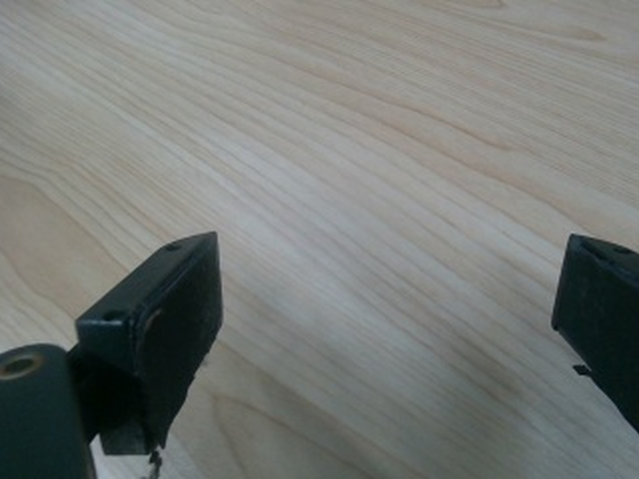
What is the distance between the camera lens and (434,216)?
143mm

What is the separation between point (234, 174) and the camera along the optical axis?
15.8 centimetres

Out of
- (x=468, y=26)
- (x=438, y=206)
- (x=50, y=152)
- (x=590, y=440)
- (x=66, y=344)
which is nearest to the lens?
(x=590, y=440)

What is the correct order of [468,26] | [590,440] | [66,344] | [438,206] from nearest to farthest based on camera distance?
[590,440], [66,344], [438,206], [468,26]

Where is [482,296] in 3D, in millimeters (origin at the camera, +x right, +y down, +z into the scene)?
(48, 17, 126)

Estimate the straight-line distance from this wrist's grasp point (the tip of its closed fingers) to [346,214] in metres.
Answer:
0.038

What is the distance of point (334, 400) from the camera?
112 mm

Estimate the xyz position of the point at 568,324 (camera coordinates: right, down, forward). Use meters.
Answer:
(0.052, 0.018, 0.088)

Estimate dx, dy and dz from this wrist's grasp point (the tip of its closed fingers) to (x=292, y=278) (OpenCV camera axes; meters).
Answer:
(-0.023, 0.005, 0.021)

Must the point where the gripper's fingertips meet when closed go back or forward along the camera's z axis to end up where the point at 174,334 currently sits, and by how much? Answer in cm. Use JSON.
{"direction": "back", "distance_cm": 3.6}

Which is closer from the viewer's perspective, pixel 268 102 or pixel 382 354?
pixel 382 354

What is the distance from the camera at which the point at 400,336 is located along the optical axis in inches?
4.74

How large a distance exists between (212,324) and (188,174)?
0.081 meters

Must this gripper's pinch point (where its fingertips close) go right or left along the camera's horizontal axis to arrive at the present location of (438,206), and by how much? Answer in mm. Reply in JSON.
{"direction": "right", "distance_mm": 25}

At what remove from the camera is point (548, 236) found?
0.136 metres

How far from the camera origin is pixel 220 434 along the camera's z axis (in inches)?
4.30

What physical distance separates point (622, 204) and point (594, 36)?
10.5 cm

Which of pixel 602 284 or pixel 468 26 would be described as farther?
pixel 468 26

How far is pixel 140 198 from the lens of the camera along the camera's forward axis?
15.4 centimetres

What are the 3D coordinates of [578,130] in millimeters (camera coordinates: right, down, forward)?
(100, -42, 162)

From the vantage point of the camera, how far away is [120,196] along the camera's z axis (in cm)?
15.6

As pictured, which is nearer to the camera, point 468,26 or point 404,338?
point 404,338

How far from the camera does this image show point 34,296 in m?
0.135

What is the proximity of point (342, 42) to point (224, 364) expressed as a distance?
0.155 m

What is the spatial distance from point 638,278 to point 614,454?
0.187ft

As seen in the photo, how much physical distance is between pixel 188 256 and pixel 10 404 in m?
0.037

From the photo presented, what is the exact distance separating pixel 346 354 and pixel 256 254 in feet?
0.141
